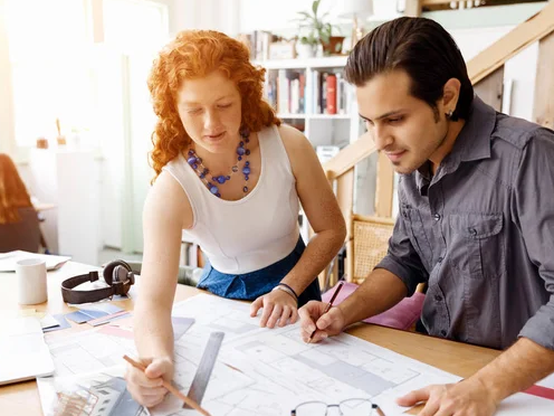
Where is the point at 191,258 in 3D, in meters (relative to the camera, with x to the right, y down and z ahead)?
(-0.66, 0.39, 4.08)

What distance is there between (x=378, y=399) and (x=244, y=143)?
2.71 feet

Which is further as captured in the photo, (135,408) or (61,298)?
(61,298)

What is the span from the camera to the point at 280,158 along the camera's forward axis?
4.88ft

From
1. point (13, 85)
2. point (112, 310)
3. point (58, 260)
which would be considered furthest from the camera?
point (13, 85)

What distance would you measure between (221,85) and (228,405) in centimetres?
73

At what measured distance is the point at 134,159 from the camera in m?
4.92

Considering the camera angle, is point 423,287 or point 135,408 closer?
point 135,408

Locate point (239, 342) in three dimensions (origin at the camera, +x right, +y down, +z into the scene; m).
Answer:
(-0.08, 0.29, 1.13)

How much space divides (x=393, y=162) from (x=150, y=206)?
600 millimetres

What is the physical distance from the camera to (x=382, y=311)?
1.30m

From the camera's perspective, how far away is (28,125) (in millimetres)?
4566

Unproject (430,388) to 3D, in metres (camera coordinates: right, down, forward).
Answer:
(0.25, 0.30, 0.88)

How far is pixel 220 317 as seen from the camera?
1.29 meters

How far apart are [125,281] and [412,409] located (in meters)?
0.90

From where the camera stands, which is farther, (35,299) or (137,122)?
(137,122)

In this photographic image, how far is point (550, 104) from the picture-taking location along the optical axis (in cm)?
210

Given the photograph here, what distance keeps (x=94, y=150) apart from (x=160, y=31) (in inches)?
58.1

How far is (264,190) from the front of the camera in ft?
4.75

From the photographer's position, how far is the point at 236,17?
210 inches

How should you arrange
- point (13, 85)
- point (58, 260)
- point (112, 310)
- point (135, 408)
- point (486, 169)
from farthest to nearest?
point (13, 85), point (58, 260), point (112, 310), point (486, 169), point (135, 408)

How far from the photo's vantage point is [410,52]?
1028 mm

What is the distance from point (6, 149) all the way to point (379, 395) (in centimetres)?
410
